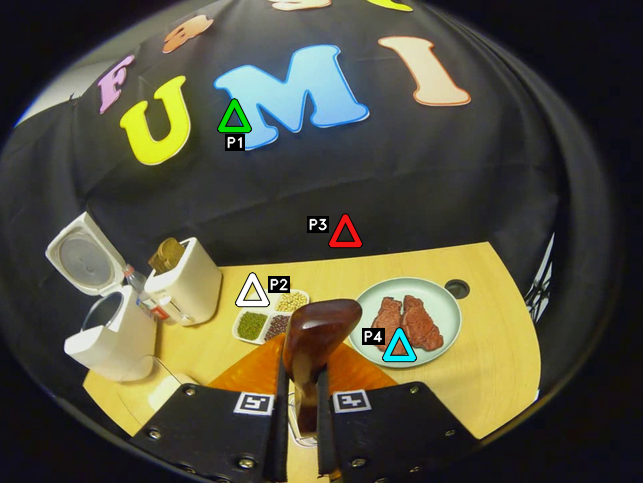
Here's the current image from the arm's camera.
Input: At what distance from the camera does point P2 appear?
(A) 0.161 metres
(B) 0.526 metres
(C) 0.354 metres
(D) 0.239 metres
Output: (B) 0.526 metres
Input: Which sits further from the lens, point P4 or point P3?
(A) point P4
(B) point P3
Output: (B) point P3
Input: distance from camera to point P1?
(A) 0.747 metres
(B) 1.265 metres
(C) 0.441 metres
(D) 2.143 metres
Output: (C) 0.441 metres
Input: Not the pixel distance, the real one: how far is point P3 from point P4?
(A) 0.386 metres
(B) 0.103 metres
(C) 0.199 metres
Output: (A) 0.386 metres
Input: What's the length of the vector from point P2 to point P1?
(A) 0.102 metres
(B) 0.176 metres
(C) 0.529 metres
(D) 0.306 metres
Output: (C) 0.529 metres
